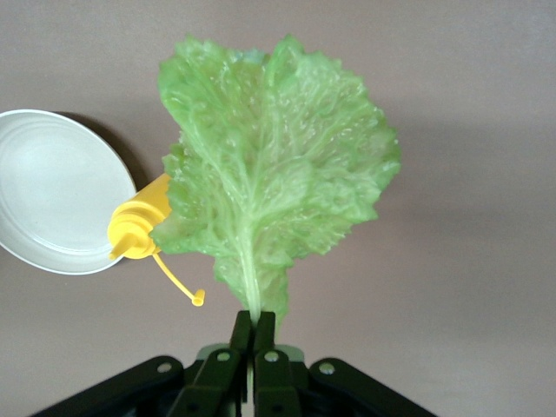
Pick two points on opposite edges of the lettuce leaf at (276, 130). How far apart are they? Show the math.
True size ≈ 10.3 cm
Edge pixels: (182, 252), (331, 60)
Size in pixels = √((331 - 182)² + (252 - 60)²) = 243 px
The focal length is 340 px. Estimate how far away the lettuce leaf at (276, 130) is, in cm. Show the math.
Distance = focal length · true size / size in pixels = 340 · 10.3 / 243 = 14.4 cm
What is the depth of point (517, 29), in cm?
31.7
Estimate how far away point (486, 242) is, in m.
0.40
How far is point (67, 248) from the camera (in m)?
0.42
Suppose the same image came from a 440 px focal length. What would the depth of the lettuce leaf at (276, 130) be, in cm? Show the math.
Distance = focal length · true size / size in pixels = 440 · 10.3 / 243 = 18.7 cm
